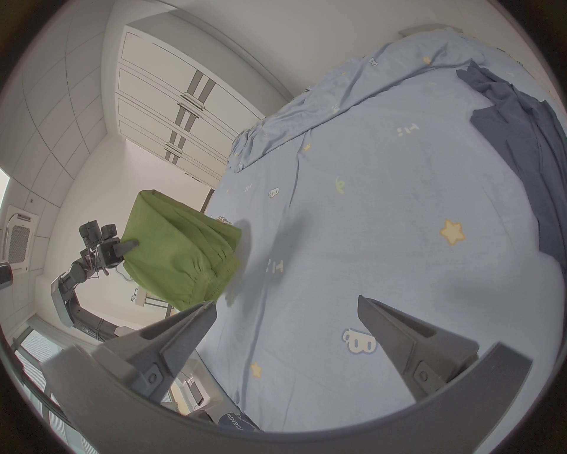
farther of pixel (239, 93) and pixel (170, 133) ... pixel (170, 133)
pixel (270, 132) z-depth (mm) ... 678
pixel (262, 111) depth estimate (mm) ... 1031
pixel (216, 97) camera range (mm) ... 917
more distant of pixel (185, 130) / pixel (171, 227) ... pixel (185, 130)
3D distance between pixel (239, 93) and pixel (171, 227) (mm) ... 1179
